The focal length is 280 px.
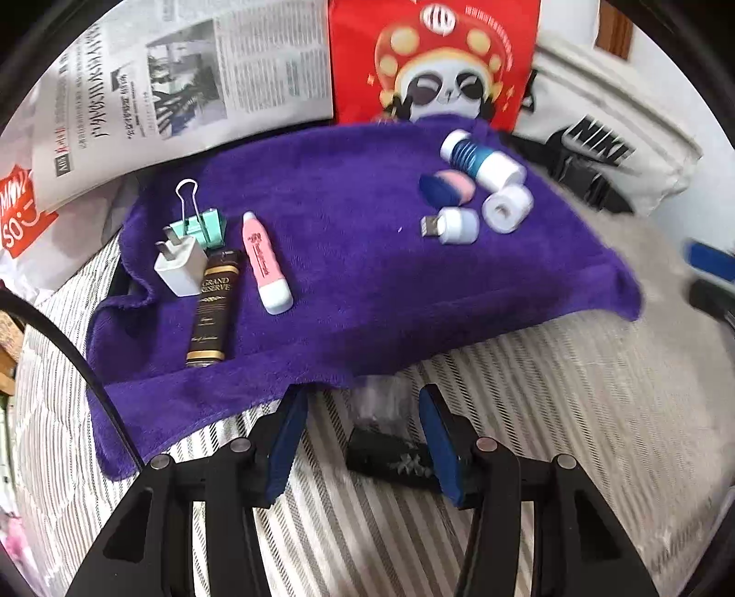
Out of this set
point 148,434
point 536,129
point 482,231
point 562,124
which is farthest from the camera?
point 536,129

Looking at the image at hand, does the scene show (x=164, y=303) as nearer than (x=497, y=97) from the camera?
Yes

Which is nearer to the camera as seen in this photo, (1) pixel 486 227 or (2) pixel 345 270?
(2) pixel 345 270

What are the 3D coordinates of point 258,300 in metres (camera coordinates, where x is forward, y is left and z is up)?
(0.154, 0.060, 0.011)

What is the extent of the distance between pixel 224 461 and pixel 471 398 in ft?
0.370

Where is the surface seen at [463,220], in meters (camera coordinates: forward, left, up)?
(0.160, -0.063, 0.061)

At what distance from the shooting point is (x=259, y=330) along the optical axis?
144mm

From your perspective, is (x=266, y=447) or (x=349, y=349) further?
(x=349, y=349)

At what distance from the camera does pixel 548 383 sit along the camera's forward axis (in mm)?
131

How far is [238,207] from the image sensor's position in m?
0.198

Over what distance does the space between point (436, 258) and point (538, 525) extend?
0.153 meters

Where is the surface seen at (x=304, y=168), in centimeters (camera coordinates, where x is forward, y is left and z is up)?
(21.8, 5.1, 13.1)

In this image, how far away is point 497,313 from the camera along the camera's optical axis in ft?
0.381

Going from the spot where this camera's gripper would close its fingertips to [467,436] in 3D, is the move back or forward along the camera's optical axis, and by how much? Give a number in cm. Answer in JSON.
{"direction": "back", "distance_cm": 5.1}

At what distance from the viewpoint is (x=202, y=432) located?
11.8 centimetres

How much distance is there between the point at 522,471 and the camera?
6.5cm

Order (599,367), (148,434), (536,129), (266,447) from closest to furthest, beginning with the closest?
1. (266,447)
2. (148,434)
3. (599,367)
4. (536,129)

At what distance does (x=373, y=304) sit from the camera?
153 mm

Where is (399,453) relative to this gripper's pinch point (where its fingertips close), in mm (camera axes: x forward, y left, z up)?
(-27, -15, -19)

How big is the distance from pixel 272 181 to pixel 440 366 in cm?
19.8

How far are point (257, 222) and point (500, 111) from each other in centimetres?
30.0

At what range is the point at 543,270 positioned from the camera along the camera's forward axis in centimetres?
16.7

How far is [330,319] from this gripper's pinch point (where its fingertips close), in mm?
42

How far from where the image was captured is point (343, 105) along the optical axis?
0.206 meters

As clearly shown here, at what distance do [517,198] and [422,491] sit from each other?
7.69 inches

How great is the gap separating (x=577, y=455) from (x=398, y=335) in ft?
0.414

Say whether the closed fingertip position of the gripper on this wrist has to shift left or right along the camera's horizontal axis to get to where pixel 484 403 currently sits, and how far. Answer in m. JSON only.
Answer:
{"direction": "right", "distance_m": 0.061}
